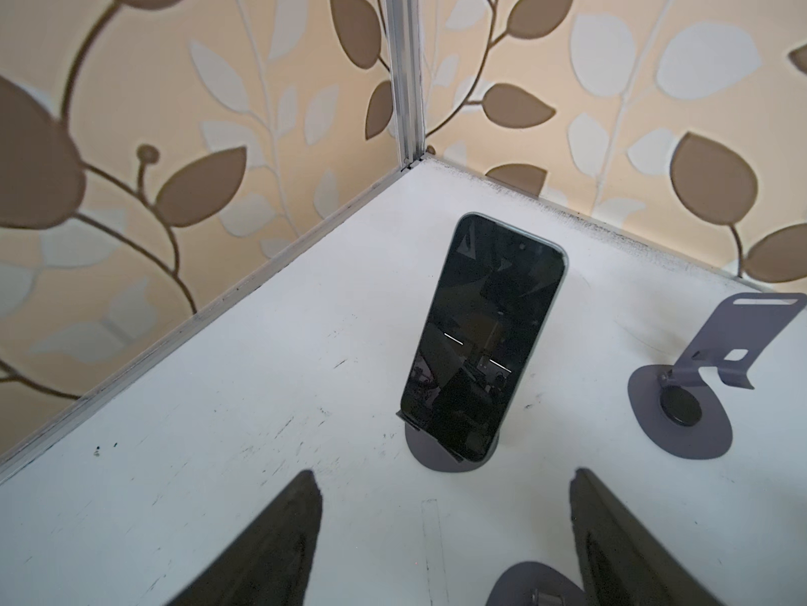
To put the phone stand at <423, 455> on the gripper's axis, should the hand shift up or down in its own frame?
Down

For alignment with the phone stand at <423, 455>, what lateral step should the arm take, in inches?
Left: 0.6 in

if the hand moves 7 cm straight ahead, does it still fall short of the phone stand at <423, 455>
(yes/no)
Yes

